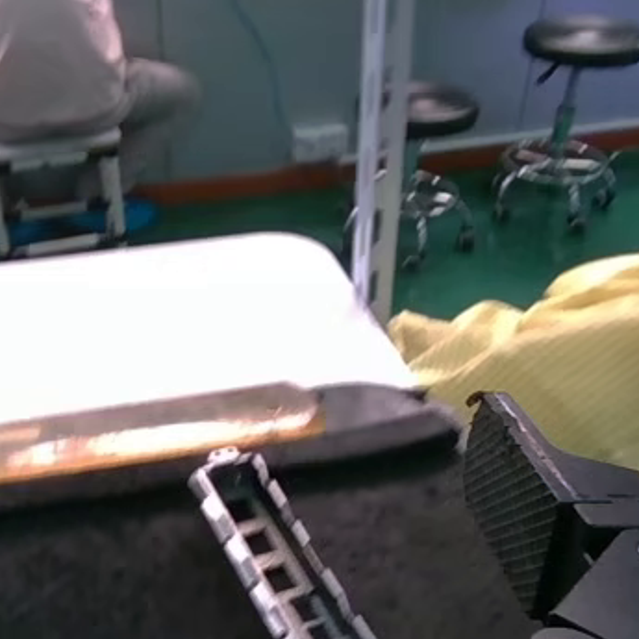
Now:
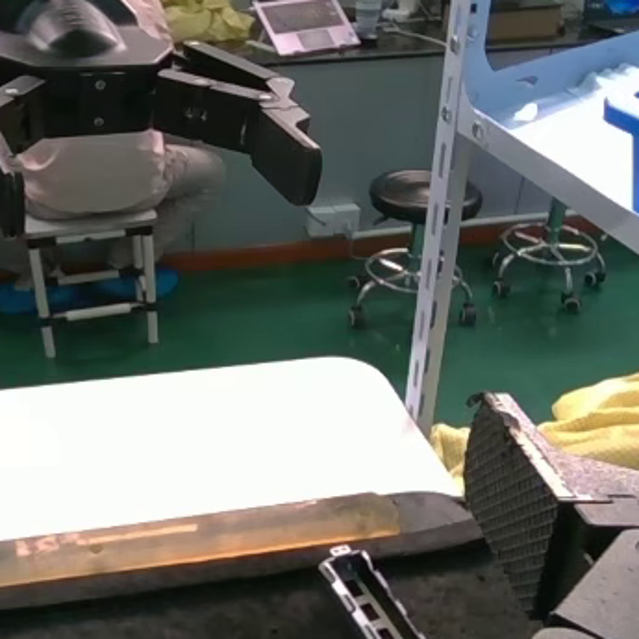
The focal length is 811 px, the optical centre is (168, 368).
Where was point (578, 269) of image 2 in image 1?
[586, 188]
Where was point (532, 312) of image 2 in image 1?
[536, 236]
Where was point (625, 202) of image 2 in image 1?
out of view
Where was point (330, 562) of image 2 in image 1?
[207, 471]
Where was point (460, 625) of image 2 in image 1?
[395, 558]
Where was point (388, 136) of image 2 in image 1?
hidden
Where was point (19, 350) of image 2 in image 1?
out of view
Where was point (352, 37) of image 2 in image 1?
out of view
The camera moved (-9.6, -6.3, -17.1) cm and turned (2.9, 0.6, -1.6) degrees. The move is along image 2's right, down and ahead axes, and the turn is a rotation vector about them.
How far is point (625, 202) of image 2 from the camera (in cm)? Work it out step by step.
Match in image 1: out of view, so can't triangulate
Estimated depth ≈ 43.6 cm
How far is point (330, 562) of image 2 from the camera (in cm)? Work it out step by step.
Match in image 1: (207, 471)
Lens distortion: small
Without the rotation = (207, 471) rotated by (-2.9, -0.6, 1.6) degrees = (195, 514)
Shift in x = 195 − 330 = -135 px
Pixels from centre = 195 − 168 = 27 px
Depth = (focal length × move right − pixels from centre × move ahead) ÷ shift = (811 × (-9.6) − 27 × (-17.1)) ÷ (-135) = (-7785.6 − (-461.7)) ÷ (-135) = -7323.9 ÷ (-135) = 54.3 cm
